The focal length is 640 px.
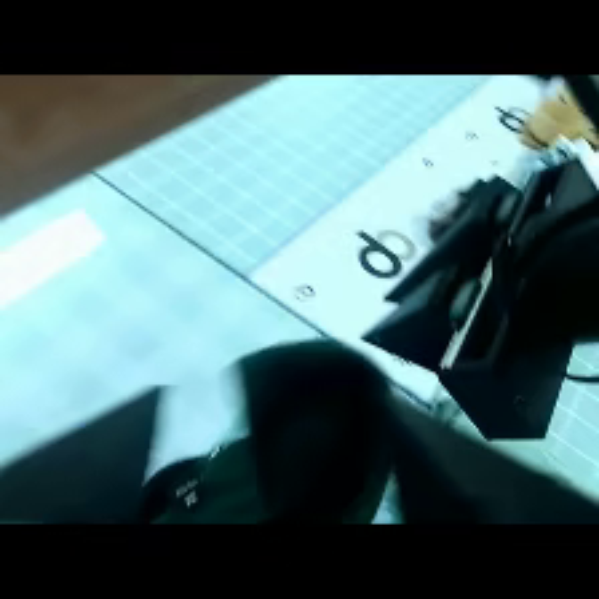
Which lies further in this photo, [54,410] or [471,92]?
[471,92]

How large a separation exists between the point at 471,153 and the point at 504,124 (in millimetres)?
171

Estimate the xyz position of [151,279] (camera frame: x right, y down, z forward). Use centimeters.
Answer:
(-14.7, -3.5, 73.9)

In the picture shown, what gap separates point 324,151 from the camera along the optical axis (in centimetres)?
101.5

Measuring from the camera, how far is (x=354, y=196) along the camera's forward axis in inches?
37.66

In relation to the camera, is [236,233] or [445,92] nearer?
[236,233]

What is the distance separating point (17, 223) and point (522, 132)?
96.0 centimetres

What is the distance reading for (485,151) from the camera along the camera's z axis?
1.157 meters

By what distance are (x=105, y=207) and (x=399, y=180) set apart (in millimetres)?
469

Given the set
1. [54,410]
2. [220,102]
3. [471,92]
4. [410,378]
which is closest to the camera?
[54,410]

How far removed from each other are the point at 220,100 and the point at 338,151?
0.677 ft

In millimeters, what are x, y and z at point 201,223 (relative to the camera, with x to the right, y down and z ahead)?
(-99, -111, 827)

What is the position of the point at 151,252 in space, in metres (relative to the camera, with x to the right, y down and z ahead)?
(-0.153, -0.068, 0.767)

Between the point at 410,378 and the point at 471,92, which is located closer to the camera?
the point at 410,378

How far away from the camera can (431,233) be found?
0.948m

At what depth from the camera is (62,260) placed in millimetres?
722

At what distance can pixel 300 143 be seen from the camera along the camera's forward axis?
1012 millimetres

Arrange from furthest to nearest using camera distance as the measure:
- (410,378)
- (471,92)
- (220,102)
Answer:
(471,92), (220,102), (410,378)

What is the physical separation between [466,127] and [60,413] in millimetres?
928

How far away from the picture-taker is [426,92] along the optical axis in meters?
1.247

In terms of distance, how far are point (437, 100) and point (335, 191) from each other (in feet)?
1.403

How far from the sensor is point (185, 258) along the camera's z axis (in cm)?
77.7

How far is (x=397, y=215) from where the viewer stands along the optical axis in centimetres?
95.5
